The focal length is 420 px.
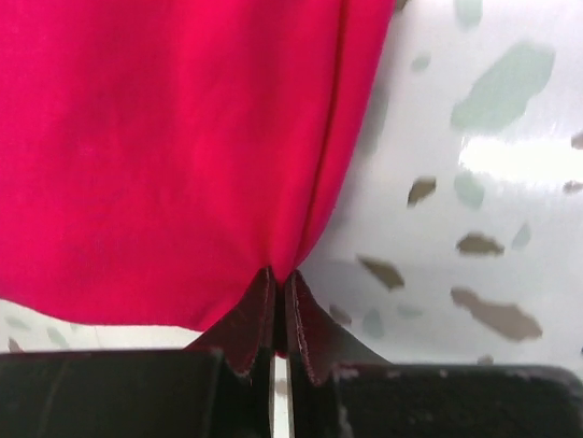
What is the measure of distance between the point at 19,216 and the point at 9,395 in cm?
15.3

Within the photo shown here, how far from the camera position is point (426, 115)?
0.120 m

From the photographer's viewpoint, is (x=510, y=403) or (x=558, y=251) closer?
(x=510, y=403)

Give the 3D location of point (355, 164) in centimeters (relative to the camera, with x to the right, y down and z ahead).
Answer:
(1.9, -1.7, 13.0)

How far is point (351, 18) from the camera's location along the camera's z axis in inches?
4.35

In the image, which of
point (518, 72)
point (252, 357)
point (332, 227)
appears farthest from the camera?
point (332, 227)

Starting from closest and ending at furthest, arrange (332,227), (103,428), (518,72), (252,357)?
(103,428)
(252,357)
(518,72)
(332,227)

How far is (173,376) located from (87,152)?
0.131 metres

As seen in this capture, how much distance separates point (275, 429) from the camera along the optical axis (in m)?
0.184

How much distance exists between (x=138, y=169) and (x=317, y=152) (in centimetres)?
6.3

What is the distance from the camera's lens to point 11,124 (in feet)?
0.482

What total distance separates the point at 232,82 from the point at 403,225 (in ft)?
0.221

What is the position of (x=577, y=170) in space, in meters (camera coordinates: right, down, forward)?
(0.077, -0.013, 0.115)

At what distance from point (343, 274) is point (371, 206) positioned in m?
0.027

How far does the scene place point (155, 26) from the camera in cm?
12.3

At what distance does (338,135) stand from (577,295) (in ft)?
0.287

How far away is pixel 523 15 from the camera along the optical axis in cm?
10.5

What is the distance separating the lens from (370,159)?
12.9cm

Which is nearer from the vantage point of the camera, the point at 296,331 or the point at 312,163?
the point at 296,331

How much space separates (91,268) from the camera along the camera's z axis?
0.157 meters

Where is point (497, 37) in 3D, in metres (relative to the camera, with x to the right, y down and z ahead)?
(0.052, -0.046, 0.108)

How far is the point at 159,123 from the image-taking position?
5.32 inches

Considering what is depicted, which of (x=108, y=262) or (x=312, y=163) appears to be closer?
(x=312, y=163)
